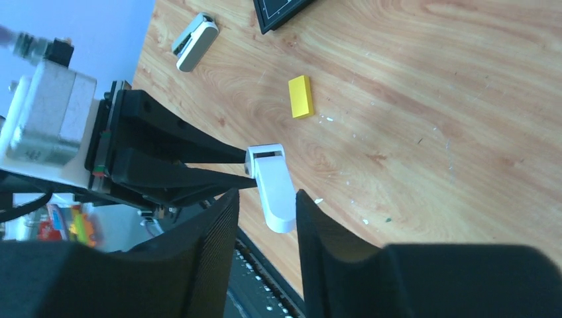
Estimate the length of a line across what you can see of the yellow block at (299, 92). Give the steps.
True size ≈ 5.1 cm
Edge pixels: (298, 77), (303, 116)
Size in pixels = sqrt((303 - 298)^2 + (116 - 77)^2) = 39 px
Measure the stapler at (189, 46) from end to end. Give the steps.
True size ≈ 10.5 cm
Edge pixels: (176, 65), (211, 18)
Size in pixels = sqrt((211 - 176)^2 + (65 - 18)^2) = 59 px
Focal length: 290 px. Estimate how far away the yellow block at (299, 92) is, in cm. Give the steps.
Depth = focal length * true size / size in pixels = 290 * 5.1 / 39 = 37.9 cm
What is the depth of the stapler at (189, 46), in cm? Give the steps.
Depth = focal length * true size / size in pixels = 290 * 10.5 / 59 = 51.6 cm
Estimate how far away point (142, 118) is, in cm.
19.2
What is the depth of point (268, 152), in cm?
22.4
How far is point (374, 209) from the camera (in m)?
0.308
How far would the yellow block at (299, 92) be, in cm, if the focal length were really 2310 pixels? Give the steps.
Depth = focal length * true size / size in pixels = 2310 * 5.1 / 39 = 302.1 cm
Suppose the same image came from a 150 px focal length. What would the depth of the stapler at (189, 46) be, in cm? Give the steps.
Depth = focal length * true size / size in pixels = 150 * 10.5 / 59 = 26.7 cm
